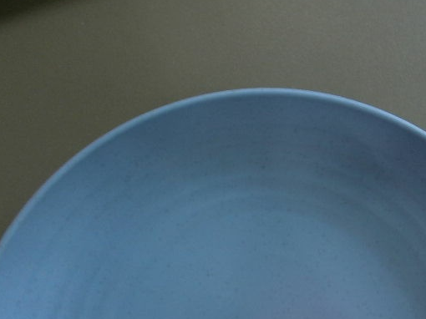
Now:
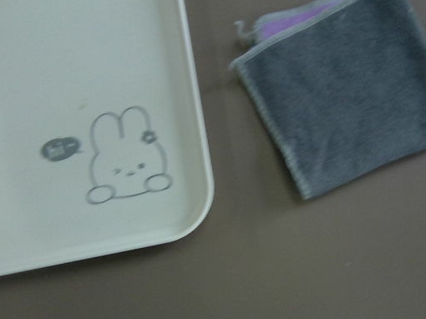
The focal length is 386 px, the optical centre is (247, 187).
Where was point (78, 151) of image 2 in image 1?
out of view
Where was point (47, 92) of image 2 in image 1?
out of view
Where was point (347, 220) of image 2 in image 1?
out of view
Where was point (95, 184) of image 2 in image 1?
out of view
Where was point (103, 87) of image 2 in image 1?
out of view
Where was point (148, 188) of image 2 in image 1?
out of view
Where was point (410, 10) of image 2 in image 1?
out of view
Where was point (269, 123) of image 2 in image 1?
out of view
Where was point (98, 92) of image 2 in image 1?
out of view
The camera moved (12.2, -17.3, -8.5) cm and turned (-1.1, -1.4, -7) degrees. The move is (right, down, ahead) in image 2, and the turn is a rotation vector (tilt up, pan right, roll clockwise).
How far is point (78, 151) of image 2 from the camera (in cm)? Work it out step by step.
Match in image 1: out of view, so can't triangulate
Depth: about 27.5 cm
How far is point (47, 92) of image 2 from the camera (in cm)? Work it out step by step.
Match in image 1: out of view, so can't triangulate
Depth: about 27.9 cm
